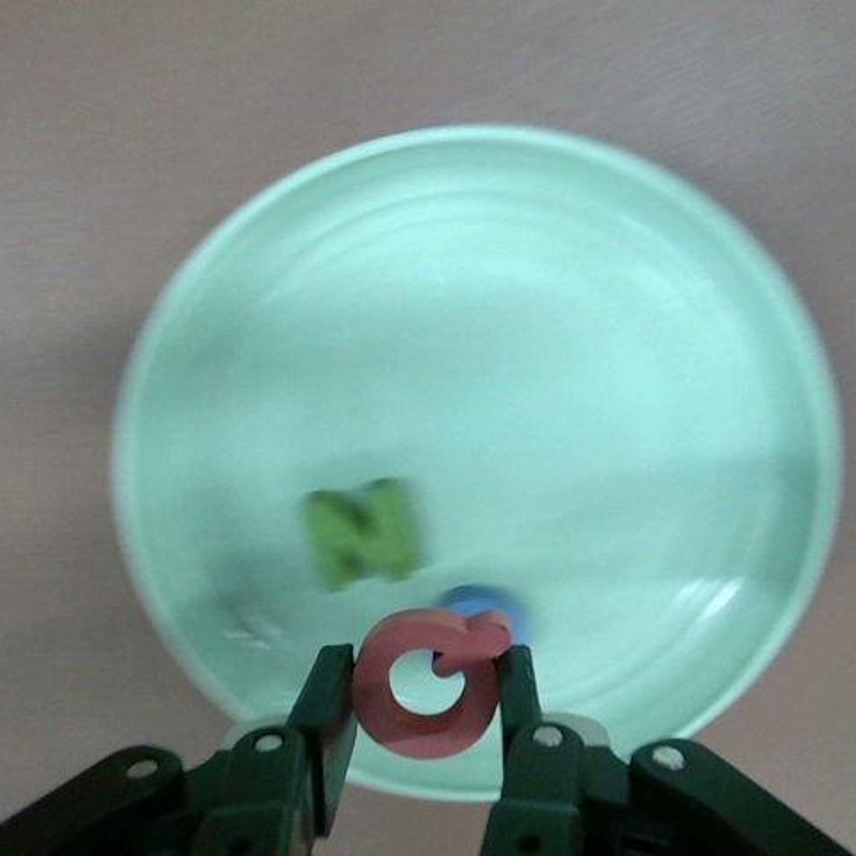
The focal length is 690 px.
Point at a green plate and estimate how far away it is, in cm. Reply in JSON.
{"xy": [534, 370], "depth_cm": 20.3}
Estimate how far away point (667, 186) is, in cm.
16.6
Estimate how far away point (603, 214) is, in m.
0.185
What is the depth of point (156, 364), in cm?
18.2
